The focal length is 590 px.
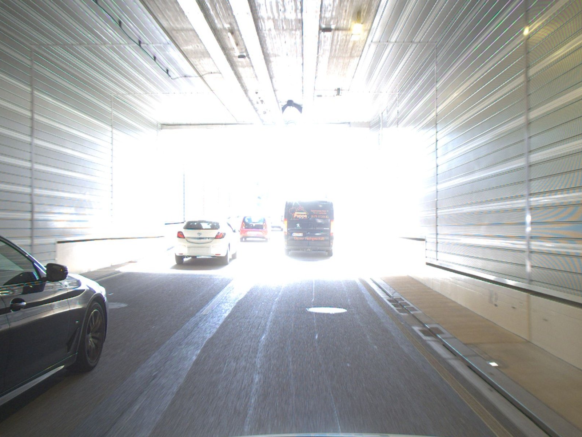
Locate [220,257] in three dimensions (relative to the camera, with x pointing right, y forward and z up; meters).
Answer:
(-2.15, 18.19, -1.15)

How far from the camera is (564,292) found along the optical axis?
6.30 metres

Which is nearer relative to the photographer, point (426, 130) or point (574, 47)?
point (574, 47)

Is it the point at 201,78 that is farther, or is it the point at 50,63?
the point at 201,78

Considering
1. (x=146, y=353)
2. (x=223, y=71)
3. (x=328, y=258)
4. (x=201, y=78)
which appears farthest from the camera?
(x=328, y=258)

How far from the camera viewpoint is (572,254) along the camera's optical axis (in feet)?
20.0

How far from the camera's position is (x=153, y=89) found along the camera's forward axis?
16.7m

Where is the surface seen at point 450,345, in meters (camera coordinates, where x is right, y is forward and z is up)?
(1.99, 7.25, -1.51)

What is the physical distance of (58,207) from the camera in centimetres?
1372

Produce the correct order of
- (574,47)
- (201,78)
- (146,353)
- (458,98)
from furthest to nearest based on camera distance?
1. (201,78)
2. (458,98)
3. (146,353)
4. (574,47)

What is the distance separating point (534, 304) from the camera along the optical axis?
282 inches

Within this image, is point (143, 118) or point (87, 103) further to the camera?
point (143, 118)

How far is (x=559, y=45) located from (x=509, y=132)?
5.61ft

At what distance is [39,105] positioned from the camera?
1275 cm

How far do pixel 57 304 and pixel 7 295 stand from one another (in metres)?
0.81

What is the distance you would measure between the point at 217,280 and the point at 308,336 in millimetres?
6785

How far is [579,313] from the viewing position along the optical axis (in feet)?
19.6

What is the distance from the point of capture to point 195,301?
10.6 metres

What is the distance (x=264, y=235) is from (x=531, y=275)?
81.8ft

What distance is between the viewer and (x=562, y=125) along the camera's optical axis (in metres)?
6.32

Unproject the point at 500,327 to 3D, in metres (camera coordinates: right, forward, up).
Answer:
(2.99, 8.29, -1.48)

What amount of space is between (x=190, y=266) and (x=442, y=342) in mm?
11554

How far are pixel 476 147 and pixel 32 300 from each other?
7.18 meters
